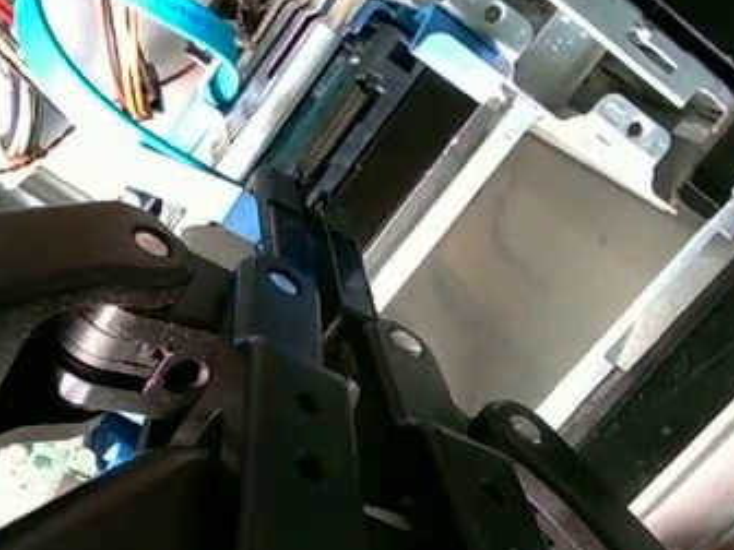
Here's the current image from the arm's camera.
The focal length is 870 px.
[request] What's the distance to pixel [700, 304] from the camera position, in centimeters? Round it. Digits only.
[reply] 17
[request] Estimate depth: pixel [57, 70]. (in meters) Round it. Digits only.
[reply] 0.15
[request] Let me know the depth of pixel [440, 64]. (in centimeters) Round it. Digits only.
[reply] 16
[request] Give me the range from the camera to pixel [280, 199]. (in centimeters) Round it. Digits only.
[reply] 15
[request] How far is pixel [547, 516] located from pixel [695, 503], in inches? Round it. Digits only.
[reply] 13
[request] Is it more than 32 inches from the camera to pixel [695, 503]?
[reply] No.
